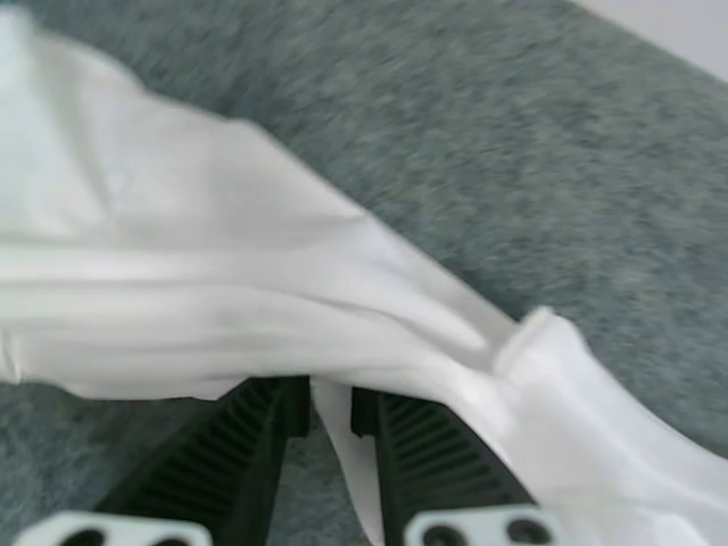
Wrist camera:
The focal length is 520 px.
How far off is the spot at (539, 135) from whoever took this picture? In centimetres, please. 20.6 centimetres.
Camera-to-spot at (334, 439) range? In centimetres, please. 14.5 centimetres.
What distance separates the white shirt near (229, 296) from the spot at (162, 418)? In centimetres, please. 3.9 centimetres.
